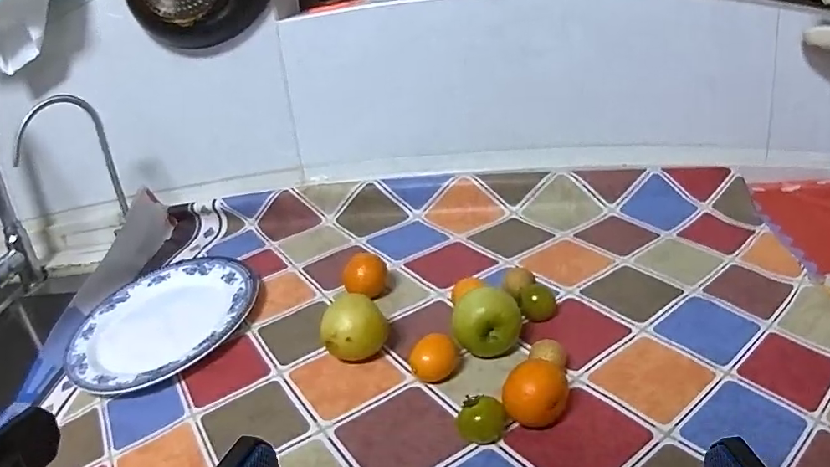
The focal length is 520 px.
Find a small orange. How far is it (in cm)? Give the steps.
Position in the image: (535, 388)
Edge pixels: (535, 359), (535, 428)
Apparent size = 428 - 359 = 69 px
True size ≈ 4.1 cm
Depth = focal length × true size / apparent size = 520 × 4.1 / 69 = 30.9 cm
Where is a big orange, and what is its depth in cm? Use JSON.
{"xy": [364, 274], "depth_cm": 42.8}
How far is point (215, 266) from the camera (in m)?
0.499
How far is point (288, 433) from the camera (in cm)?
31.2
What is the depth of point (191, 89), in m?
0.533
